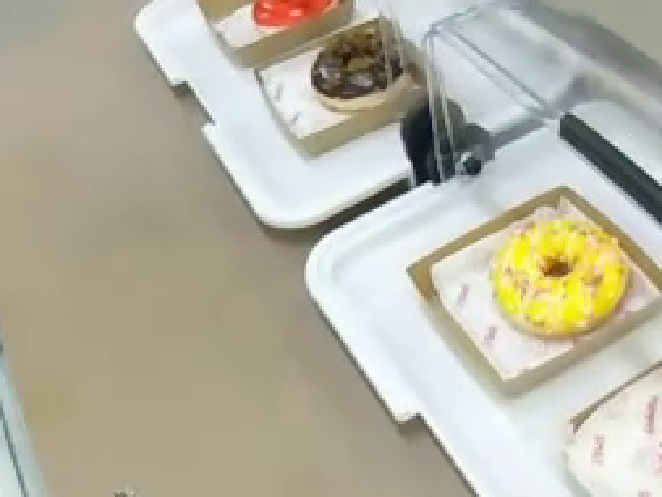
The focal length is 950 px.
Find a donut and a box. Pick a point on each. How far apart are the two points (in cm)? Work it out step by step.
Donut: at (563, 270), depth: about 66.7 cm
Box: at (563, 354), depth: about 62.3 cm
Difference in the image plane: about 5.7 cm
Depth difference = 66.7 - 62.3 = 4.4 cm
Straight-line distance = sqrt(difference in the image plane^2 + depth difference^2) = sqrt(5.7^2 + 4.4^2) = 7.2 cm
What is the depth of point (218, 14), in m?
1.013
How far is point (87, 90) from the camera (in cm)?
100.2
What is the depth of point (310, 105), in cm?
87.0
